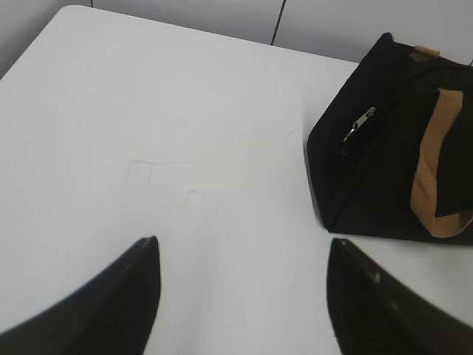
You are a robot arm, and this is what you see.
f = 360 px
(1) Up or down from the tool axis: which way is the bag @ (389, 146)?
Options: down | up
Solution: down
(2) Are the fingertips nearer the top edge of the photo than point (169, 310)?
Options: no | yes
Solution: yes
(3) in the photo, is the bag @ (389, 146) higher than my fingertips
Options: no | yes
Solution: yes
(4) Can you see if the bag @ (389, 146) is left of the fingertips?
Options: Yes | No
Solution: No
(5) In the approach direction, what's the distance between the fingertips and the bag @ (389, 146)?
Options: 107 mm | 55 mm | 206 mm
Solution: 206 mm
